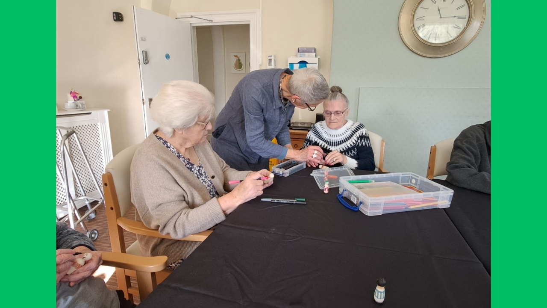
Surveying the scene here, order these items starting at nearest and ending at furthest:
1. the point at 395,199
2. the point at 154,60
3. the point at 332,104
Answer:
1. the point at 395,199
2. the point at 332,104
3. the point at 154,60

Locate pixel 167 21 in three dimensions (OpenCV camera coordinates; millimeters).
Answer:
(-1275, -1595, 3234)

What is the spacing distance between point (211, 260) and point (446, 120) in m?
2.84

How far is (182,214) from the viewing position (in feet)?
3.40

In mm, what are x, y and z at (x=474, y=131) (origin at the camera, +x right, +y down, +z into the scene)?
(1150, -128, 1531)

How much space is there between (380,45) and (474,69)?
90 centimetres

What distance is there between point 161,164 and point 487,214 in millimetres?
1298

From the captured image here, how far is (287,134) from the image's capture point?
6.73ft

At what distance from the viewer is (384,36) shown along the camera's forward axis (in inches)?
107

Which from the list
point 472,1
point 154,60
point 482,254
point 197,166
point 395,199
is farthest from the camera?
point 154,60

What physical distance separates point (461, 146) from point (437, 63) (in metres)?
1.58

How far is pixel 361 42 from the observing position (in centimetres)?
278

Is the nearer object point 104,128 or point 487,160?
point 487,160

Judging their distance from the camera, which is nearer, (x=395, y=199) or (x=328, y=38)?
(x=395, y=199)

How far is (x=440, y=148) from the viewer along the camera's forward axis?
1.85 metres

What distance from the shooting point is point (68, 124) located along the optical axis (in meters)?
2.34

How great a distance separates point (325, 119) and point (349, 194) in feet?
3.02

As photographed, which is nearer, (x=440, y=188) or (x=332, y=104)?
(x=440, y=188)

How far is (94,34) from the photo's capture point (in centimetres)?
282

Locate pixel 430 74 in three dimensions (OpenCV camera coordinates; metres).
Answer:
(1.57, -0.80, 2.68)

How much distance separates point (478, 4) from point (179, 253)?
10.3 ft

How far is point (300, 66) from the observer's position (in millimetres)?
3145

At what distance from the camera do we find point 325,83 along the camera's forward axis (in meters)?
1.48
